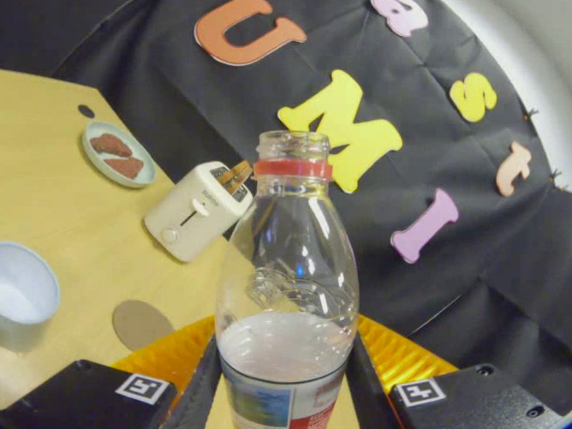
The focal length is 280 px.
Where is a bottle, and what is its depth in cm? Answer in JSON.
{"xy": [288, 288], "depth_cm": 9.5}
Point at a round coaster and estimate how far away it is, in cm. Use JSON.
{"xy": [139, 322], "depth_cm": 31.7}
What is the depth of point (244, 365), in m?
0.093
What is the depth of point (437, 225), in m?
0.932
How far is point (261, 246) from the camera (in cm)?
10.0
